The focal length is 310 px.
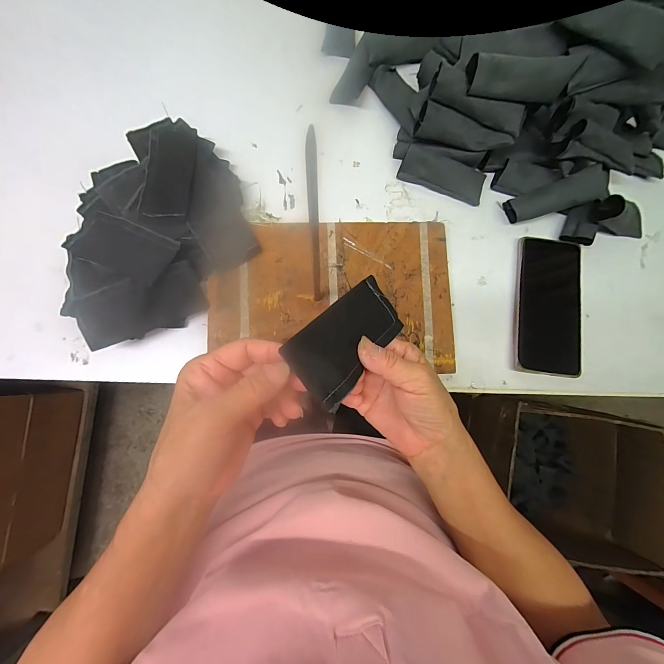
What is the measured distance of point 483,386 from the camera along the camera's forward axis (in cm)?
35.7

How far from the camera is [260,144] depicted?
0.38m

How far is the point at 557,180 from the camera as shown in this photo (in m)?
0.36

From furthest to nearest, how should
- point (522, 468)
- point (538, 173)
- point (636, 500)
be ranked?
1. point (522, 468)
2. point (636, 500)
3. point (538, 173)

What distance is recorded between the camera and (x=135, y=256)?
0.32 m

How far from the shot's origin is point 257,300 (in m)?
0.34

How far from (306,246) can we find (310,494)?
25.3 centimetres

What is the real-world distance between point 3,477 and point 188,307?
743 millimetres

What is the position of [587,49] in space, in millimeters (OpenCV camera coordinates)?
(246, -273, 299)

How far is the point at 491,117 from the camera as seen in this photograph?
328 mm

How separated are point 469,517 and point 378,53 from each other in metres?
0.50

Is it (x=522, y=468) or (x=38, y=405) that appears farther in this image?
(x=522, y=468)

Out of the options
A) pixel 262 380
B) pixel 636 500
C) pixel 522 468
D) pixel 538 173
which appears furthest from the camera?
pixel 522 468

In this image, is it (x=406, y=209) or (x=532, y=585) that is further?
(x=406, y=209)

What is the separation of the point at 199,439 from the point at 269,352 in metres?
0.07

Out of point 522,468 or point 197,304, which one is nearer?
point 197,304

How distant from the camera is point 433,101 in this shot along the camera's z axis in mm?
329

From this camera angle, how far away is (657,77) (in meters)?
0.35

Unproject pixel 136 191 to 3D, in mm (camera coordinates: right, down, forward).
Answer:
(-221, -159, 350)

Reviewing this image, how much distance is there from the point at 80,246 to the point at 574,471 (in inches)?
45.72

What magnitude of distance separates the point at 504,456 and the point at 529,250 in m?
0.42

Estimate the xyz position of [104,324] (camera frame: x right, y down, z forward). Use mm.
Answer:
(-224, -8, 305)

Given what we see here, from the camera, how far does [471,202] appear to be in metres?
0.38
